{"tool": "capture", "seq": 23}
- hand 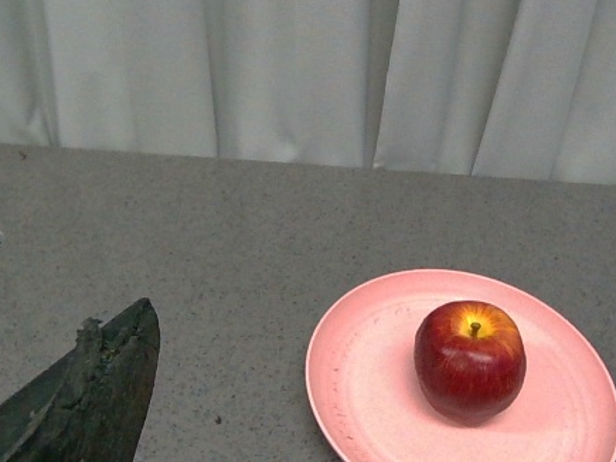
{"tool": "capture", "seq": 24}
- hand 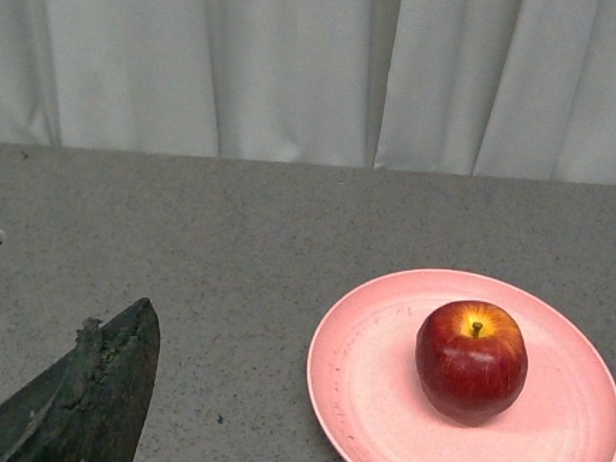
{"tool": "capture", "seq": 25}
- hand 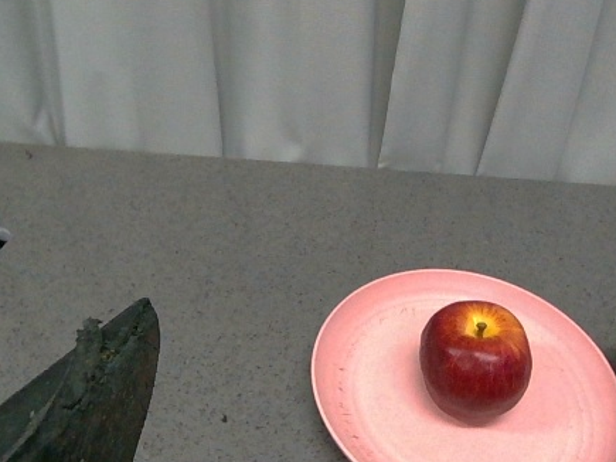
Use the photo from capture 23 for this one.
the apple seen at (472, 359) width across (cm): 7.4
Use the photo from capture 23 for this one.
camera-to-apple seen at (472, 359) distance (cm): 36.7
